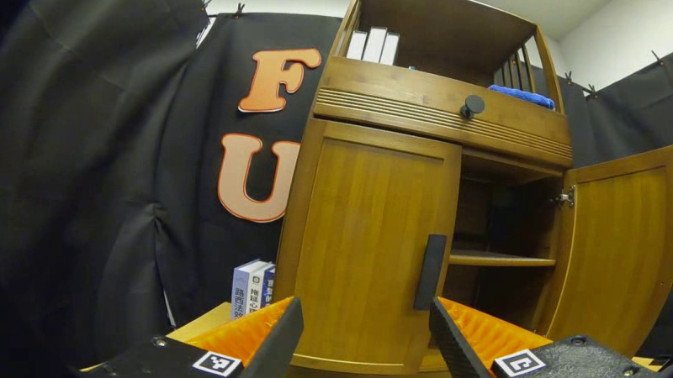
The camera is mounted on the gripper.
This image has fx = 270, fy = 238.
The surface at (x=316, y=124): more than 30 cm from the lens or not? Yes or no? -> Yes.
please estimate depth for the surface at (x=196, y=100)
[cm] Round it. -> It's 88 cm away.
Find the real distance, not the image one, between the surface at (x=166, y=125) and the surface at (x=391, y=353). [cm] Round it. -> 105 cm or so.
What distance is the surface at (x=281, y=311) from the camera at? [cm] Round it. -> Around 14 cm.
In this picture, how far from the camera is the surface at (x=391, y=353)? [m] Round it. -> Depth: 0.41 m.
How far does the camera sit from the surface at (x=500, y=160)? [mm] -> About 448 mm from the camera.
